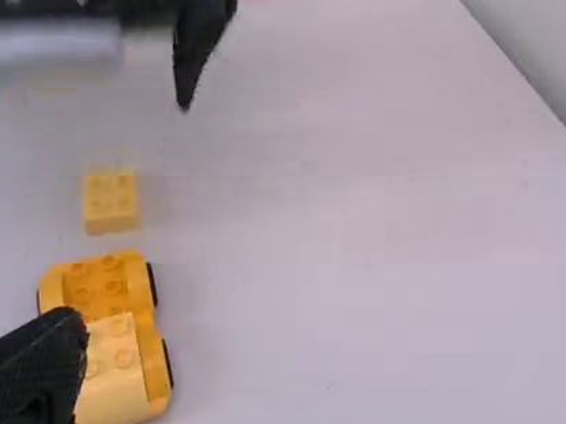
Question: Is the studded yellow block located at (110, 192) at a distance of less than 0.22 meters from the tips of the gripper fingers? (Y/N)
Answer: N

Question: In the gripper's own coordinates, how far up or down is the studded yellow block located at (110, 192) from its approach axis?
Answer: 0.110 meters down

